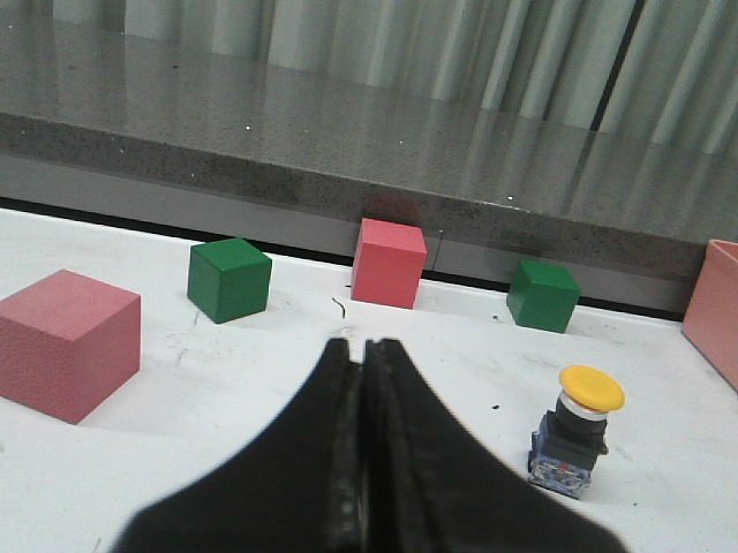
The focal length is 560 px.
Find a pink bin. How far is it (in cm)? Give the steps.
Location: (710, 319)
Opposite edges: (710, 241), (710, 362)
Apparent span = 362 - 241 = 121 px
Actual span ~ 11.7 cm
Distance from the camera = focal length * actual span / apparent span = 560 * 11.7 / 121 = 54.1 cm
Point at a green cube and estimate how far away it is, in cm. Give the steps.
Location: (228, 275)
Opposite edges: (225, 320), (232, 238)
Apparent span = sqrt((232 - 225)**2 + (320 - 238)**2) = 82 px
Actual span ~ 6.9 cm
Distance from the camera = focal length * actual span / apparent span = 560 * 6.9 / 82 = 47.1 cm
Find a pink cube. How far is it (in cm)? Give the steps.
Location: (70, 327)
Opposite edges: (70, 272), (70, 422)
Apparent span = 422 - 272 = 150 px
Actual span ~ 9.3 cm
Distance from the camera = focal length * actual span / apparent span = 560 * 9.3 / 150 = 34.7 cm
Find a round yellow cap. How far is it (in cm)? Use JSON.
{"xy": [593, 388], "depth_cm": 33.7}
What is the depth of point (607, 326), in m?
0.579
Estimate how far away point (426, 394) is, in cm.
9.5
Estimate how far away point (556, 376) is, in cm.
47.8
